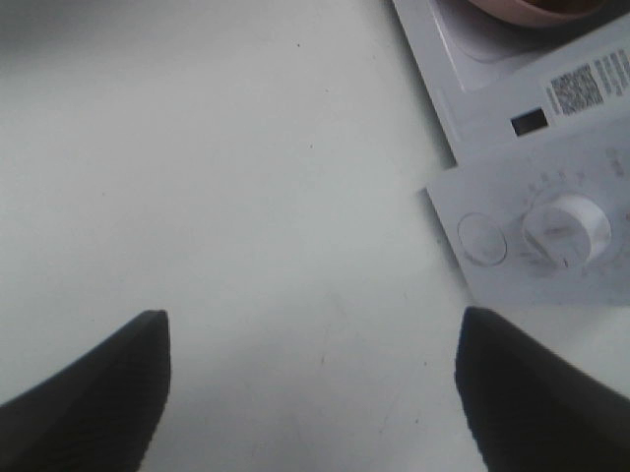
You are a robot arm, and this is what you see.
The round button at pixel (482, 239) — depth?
approx. 0.310 m
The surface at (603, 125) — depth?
approx. 0.225 m
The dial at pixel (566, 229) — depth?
approx. 0.240 m
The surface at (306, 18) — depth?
approx. 0.337 m
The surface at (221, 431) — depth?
approx. 0.267 m
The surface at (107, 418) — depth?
approx. 0.086 m
